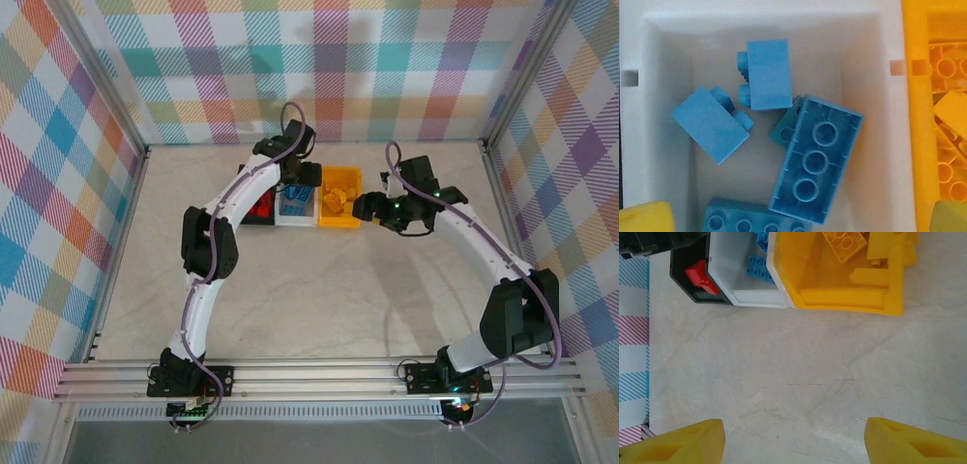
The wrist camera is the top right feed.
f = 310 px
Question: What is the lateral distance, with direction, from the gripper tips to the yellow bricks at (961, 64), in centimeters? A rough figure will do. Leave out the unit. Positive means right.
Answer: 10

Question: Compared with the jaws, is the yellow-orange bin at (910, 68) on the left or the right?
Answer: right

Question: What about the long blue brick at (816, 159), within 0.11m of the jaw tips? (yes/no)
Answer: yes

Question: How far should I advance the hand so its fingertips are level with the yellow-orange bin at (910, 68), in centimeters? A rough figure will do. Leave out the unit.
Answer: 6

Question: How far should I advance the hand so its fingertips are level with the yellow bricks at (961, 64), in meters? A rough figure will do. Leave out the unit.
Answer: 0.11

